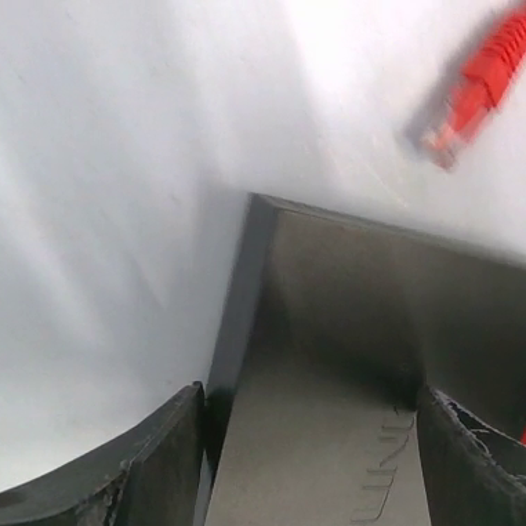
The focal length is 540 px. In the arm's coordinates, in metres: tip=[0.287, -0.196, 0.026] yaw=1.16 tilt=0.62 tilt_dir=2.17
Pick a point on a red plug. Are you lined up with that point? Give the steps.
Red plug: pixel (486, 73)
Spot straight below the gripper: (314, 396)
Offset right in the image ≈ 0.051 m
Offset up in the image ≈ 0.082 m
Image right, in the arm's axes = (cos(yaw), sin(yaw)) = (cos(1.16), sin(1.16)) = (0.399, 0.917)
Image up, in the arm's axes = (-sin(yaw), cos(yaw)) = (-0.917, 0.399)
Move = offset right × image right + offset up × image up = 0.051 × (0.399, 0.917) + 0.082 × (-0.917, 0.399) = (-0.055, 0.079) m
Goal = tip + move = (0.287, -0.196) + (-0.055, 0.079) = (0.232, -0.117) m
Distance to move = √((-0.055)² + 0.079²) = 0.096 m
Lined up (within 0.02 m)? 0.096 ≥ 0.02, so no
